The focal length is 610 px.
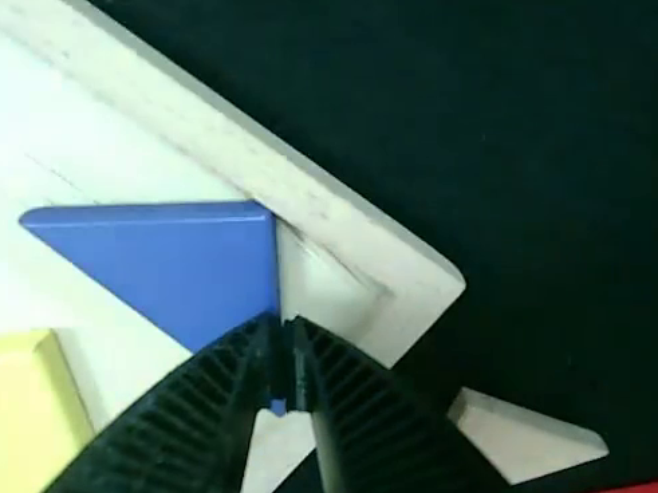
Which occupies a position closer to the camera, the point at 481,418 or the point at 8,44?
the point at 8,44

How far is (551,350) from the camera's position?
0.134 meters

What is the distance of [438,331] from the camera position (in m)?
0.132

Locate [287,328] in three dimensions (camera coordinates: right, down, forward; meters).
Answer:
(-0.009, 0.017, 0.128)

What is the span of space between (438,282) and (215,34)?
0.064 meters

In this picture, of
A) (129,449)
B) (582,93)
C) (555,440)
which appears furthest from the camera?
(555,440)

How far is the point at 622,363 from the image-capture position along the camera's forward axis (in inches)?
5.32

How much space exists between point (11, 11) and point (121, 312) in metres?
0.061

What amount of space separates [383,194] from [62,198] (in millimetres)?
63

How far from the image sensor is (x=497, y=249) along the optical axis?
0.125 m

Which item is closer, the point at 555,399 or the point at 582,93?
the point at 582,93

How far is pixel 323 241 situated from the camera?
0.393 ft

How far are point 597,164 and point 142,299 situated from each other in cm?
9.4

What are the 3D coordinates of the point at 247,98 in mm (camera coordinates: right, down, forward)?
(-15, -28, 114)

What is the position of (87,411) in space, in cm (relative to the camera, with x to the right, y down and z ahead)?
(-5.5, 3.8, 13.9)

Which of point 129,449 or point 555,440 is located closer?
point 129,449

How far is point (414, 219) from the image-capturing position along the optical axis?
12.3 centimetres

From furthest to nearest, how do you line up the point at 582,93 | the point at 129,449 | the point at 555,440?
the point at 555,440, the point at 582,93, the point at 129,449

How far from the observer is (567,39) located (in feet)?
0.362

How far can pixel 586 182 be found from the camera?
0.394 ft

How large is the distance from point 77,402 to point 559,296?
0.109 metres

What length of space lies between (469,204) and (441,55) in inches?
1.15

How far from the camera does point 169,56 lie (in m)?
0.112
